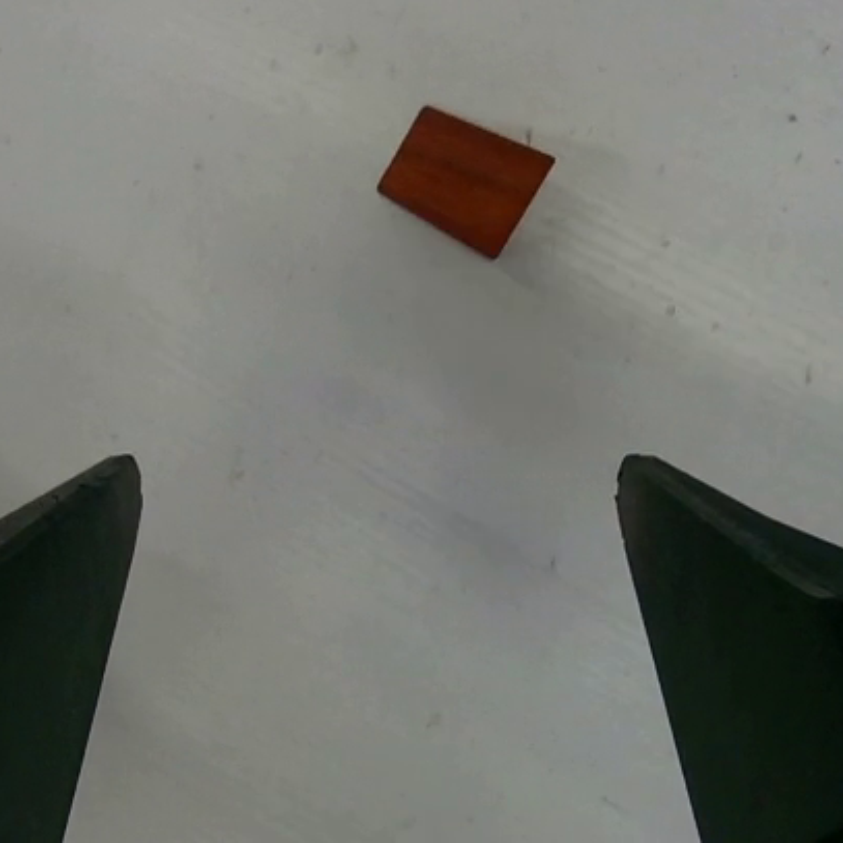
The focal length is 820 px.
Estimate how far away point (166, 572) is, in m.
0.26
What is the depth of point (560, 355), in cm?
23.9
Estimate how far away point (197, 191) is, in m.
0.24
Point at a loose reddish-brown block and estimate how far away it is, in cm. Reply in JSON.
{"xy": [467, 181], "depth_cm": 22.3}
